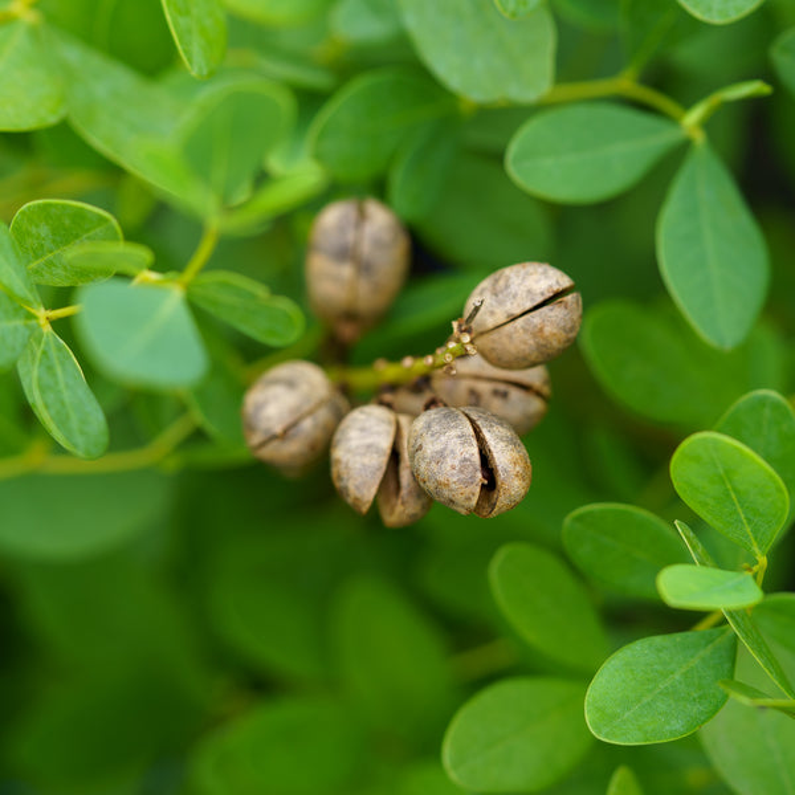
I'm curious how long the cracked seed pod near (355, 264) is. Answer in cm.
2.2 cm.
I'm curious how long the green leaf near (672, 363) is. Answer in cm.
3.3 cm.
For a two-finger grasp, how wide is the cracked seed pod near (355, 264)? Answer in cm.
1.5 cm
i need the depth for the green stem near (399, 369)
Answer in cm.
Estimated at 20.6 cm.
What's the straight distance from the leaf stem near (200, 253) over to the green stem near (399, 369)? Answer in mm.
Just about 32 mm.
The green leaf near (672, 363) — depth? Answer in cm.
Estimated at 24.3 cm.
